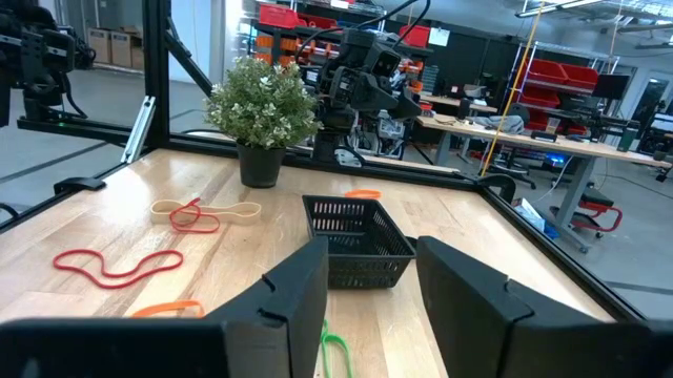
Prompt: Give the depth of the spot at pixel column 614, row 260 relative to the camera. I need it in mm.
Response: ~2253 mm

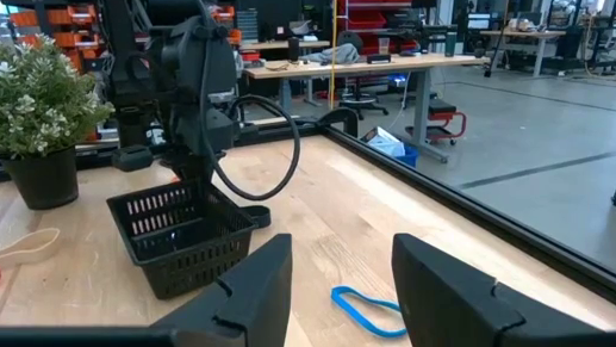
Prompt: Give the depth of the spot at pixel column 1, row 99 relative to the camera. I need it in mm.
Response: ~434 mm

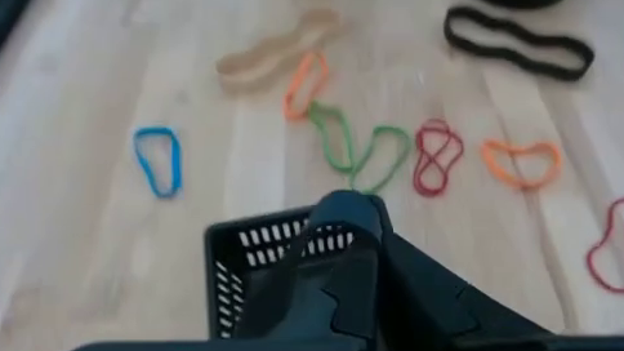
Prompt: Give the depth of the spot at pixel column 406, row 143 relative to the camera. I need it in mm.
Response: ~340 mm

